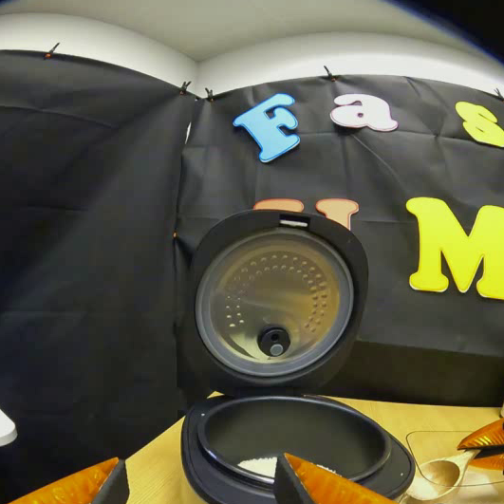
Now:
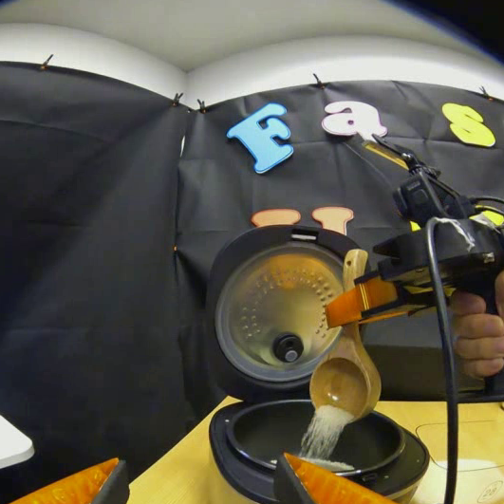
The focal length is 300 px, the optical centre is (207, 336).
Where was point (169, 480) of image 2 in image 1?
[147, 472]
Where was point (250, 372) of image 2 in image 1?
[231, 365]
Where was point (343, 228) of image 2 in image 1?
[347, 220]
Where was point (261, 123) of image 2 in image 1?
[268, 113]
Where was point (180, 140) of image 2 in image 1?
[186, 127]
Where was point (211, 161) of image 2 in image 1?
[216, 149]
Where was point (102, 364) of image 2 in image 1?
[94, 349]
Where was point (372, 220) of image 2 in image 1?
[377, 214]
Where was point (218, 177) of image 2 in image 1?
[222, 165]
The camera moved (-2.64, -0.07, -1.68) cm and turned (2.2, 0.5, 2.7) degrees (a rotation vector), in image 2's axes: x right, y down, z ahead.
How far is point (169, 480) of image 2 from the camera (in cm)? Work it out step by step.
Same point in image 1: (147, 472)
Lens distortion: too large to triangulate
Estimated depth ≈ 42.1 cm
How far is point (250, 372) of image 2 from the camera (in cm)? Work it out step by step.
Same point in image 1: (231, 365)
Lens distortion: too large to triangulate
Estimated depth ≈ 38.0 cm
